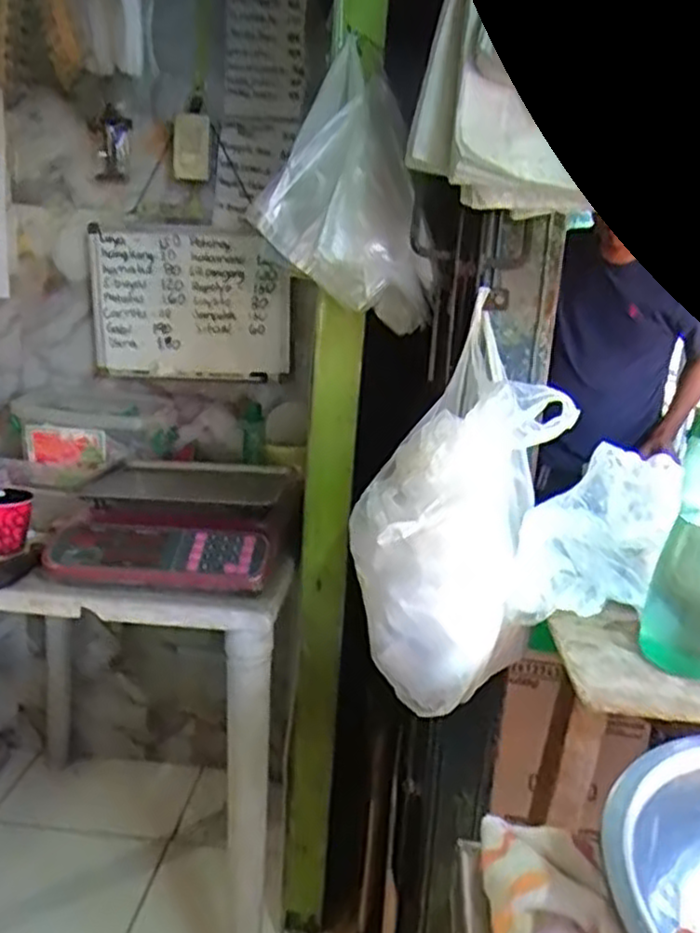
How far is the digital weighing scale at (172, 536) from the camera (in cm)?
120.1
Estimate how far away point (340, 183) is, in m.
0.897
